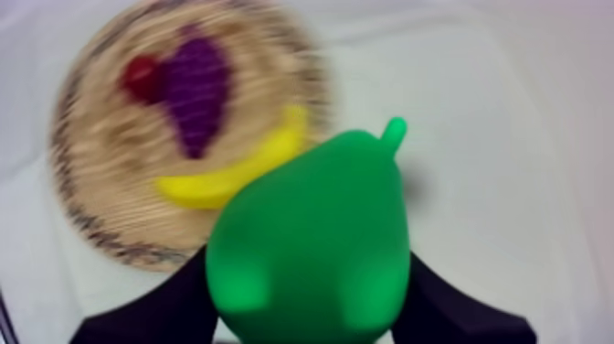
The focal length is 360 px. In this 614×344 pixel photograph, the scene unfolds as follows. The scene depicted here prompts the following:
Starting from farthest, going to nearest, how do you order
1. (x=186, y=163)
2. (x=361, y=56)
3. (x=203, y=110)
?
(x=361, y=56) > (x=186, y=163) > (x=203, y=110)

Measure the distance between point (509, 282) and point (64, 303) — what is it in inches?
18.55

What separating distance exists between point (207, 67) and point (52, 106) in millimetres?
206

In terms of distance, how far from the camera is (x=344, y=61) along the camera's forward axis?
0.351m

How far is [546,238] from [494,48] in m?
0.233

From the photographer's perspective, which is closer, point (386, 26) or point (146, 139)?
point (146, 139)

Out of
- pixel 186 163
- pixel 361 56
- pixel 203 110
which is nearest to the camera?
pixel 203 110

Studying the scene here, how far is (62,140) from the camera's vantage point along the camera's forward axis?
0.995 feet

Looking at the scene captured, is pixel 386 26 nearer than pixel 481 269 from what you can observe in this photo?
No

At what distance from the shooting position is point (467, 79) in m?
0.362

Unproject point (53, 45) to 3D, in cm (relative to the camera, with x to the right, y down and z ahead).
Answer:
(-32.2, -15.6, 32.4)

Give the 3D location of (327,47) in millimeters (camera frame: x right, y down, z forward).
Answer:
(11, -131, 352)

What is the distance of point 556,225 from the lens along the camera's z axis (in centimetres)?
34.4

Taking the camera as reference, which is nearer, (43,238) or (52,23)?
(43,238)

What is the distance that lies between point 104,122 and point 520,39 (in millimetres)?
498

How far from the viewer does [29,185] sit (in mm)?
298

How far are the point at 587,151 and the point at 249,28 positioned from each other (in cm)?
43.5

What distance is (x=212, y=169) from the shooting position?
0.319 m

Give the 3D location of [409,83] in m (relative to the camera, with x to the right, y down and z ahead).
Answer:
(0.096, -0.093, 0.354)

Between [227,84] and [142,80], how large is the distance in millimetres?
83

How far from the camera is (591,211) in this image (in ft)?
1.134

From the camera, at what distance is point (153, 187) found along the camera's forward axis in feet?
1.022

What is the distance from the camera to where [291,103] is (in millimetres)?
329
